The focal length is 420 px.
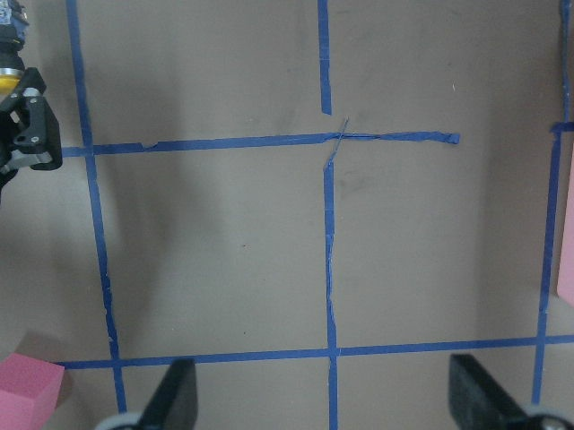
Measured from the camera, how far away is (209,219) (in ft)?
1.438

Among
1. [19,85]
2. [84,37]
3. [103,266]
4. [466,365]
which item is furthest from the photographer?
[103,266]

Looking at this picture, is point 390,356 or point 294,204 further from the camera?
point 390,356

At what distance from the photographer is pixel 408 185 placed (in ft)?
1.422

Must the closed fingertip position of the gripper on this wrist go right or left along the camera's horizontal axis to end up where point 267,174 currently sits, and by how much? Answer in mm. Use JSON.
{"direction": "left", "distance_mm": 33}

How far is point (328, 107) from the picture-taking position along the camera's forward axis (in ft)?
1.371

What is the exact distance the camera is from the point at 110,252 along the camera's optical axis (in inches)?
17.48

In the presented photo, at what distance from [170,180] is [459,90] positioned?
30.6 centimetres

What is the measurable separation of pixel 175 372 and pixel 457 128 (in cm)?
38.3

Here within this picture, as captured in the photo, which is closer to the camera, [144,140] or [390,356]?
[144,140]

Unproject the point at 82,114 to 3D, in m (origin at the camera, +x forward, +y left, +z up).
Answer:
(0.417, 0.206, 0.103)

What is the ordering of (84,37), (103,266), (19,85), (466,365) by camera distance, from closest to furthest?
(466,365) < (19,85) < (84,37) < (103,266)

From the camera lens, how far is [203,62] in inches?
16.09

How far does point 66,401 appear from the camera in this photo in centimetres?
47.7

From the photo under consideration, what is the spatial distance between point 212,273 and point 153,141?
0.496 ft

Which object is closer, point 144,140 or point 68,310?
point 144,140

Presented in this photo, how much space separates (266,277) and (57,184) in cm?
23.8

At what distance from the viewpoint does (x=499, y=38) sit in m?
0.407

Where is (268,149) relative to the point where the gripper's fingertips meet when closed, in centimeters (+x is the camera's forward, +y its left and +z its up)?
(26.5, 3.2, 12.6)

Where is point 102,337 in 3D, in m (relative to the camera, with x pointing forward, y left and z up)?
(0.462, 0.206, -0.135)

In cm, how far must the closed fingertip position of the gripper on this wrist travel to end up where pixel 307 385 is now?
34.3

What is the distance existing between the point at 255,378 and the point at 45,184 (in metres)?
0.309

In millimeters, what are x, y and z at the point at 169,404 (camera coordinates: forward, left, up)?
(116, 33, -52)

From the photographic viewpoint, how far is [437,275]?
45.2cm

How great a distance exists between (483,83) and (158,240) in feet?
1.213

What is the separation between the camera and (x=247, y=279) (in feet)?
1.480

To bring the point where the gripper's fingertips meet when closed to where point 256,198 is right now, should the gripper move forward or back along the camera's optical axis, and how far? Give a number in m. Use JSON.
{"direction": "forward", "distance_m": 0.274}
